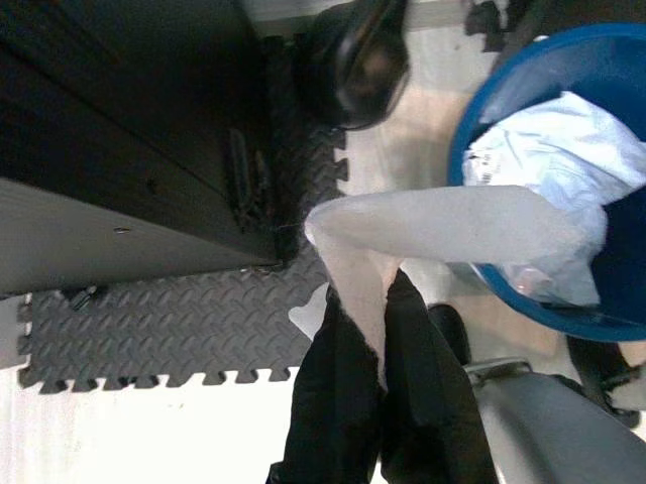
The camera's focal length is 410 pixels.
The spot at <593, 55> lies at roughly 0.429 m from the camera.
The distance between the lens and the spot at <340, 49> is 0.512 m.
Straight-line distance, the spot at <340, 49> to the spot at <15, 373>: 0.731 m.
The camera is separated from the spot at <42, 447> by 0.668 m.
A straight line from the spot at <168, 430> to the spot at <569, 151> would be 0.699 m long.
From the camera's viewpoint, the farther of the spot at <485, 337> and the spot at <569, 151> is the spot at <485, 337>.
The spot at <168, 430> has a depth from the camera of 0.646 m.
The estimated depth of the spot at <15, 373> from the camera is 0.685 m.
